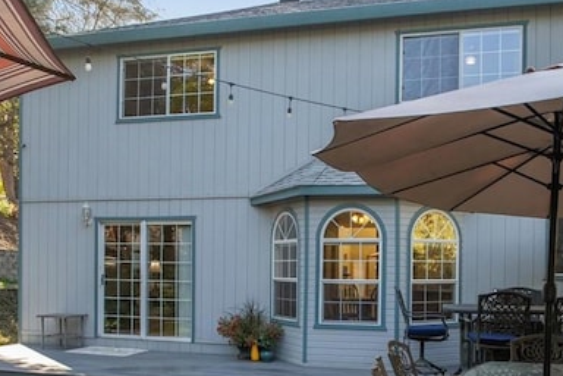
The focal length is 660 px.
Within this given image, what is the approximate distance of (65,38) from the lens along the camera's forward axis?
1020cm

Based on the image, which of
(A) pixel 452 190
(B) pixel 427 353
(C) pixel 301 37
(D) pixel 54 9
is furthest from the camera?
(D) pixel 54 9

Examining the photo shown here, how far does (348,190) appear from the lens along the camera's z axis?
799cm

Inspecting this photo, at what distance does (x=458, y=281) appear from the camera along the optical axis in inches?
323

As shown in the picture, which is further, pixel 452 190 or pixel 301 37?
pixel 301 37

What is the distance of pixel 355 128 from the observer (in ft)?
9.01

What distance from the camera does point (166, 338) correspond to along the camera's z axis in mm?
9885

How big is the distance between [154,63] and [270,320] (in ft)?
13.9

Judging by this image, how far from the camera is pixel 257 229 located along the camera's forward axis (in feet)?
31.0

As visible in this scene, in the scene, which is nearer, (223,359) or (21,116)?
(223,359)

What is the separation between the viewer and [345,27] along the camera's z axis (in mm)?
9099

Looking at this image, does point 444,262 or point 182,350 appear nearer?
point 444,262

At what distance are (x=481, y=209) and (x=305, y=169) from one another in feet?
15.0

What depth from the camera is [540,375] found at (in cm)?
375

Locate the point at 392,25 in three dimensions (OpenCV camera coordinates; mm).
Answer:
(1506, -2199, 8863)

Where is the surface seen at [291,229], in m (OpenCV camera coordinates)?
(0.13, 0.56, 8.81)

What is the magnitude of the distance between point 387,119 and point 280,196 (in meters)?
5.97

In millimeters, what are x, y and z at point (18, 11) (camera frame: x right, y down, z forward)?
(-879, -593, 2270)

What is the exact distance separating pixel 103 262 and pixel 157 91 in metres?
2.73

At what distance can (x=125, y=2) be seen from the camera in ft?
58.3

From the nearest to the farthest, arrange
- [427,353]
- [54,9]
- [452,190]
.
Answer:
[452,190], [427,353], [54,9]

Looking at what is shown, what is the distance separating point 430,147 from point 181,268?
22.8 ft

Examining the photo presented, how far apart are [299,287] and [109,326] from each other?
3.52 metres
